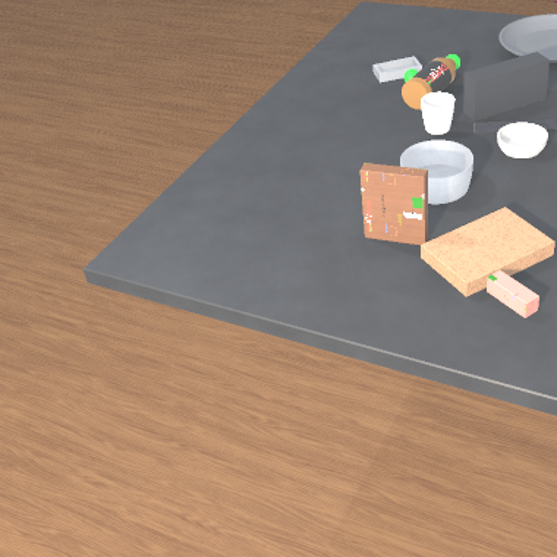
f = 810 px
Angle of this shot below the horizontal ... 39 degrees
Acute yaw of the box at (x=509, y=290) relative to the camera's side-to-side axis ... 57 degrees
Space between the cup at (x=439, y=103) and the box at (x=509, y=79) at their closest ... 3.5 centimetres
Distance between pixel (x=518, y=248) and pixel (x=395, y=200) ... 17.8 centimetres
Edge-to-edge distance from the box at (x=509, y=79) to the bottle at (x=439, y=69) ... 5.6 centimetres
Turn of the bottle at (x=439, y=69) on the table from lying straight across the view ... 53 degrees
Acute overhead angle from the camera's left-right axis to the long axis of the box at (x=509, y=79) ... 20 degrees
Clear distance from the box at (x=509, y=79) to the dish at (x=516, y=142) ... 7.5 centimetres
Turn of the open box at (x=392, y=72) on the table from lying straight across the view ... 11 degrees
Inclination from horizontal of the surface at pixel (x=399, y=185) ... 90 degrees
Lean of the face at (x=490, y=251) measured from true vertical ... 90 degrees
